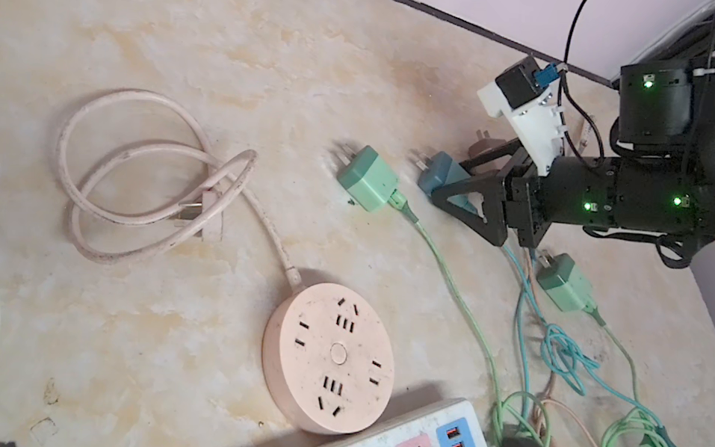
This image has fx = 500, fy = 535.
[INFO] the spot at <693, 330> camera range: 29.6 inches.
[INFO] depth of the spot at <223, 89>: 17.5 inches.
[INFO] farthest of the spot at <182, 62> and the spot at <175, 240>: The spot at <182, 62>.
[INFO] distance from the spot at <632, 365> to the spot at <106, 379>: 22.4 inches.
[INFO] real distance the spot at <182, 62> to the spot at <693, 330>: 27.9 inches.
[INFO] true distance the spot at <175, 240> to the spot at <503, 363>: 14.0 inches.
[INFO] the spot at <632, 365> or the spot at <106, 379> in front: The spot at <106, 379>.
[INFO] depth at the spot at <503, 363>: 20.8 inches.
